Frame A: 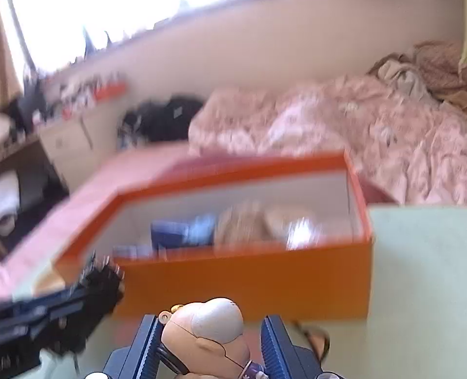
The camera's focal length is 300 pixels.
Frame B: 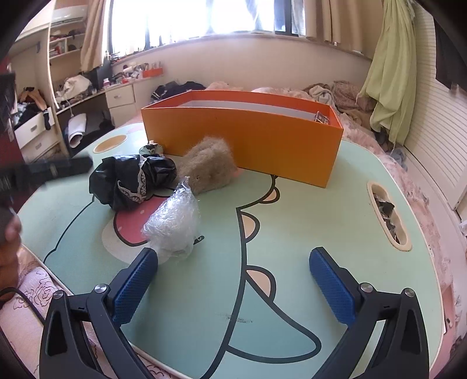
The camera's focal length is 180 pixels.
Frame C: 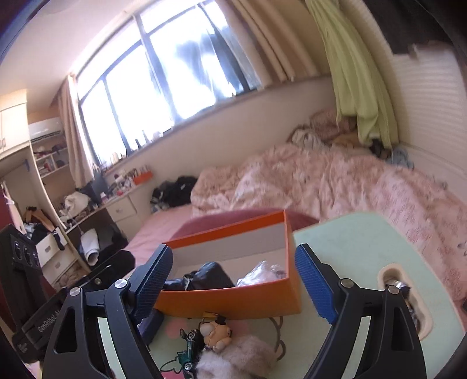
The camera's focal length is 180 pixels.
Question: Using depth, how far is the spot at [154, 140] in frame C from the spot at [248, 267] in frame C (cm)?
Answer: It comes to 159 centimeters.

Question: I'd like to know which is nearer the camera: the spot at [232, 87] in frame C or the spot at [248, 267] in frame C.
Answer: Looks like the spot at [248, 267] in frame C.

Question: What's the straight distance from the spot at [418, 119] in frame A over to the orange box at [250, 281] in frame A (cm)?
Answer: Estimated: 92 centimeters.

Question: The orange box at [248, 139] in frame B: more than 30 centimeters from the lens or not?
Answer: No.

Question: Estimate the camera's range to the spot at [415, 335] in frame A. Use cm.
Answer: I'd say 15 centimeters.

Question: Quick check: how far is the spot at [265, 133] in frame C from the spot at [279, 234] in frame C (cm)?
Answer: Looks like 118 centimeters.

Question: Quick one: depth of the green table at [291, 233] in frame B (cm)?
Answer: I'd estimate 14 centimeters.

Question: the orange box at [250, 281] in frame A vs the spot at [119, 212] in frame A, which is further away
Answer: The more distant is the spot at [119, 212] in frame A.

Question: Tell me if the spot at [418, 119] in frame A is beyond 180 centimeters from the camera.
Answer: No.

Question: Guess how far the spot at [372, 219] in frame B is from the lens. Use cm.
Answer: 14 centimeters.

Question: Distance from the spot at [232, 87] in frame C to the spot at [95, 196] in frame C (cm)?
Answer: About 184 centimeters, straight-line.

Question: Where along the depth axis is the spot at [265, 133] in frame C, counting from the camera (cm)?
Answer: I'd estimate 130 centimeters.

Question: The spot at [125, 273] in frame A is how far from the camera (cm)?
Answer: About 20 centimeters.

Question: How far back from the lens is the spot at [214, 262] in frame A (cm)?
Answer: Roughly 17 centimeters from the viewpoint.

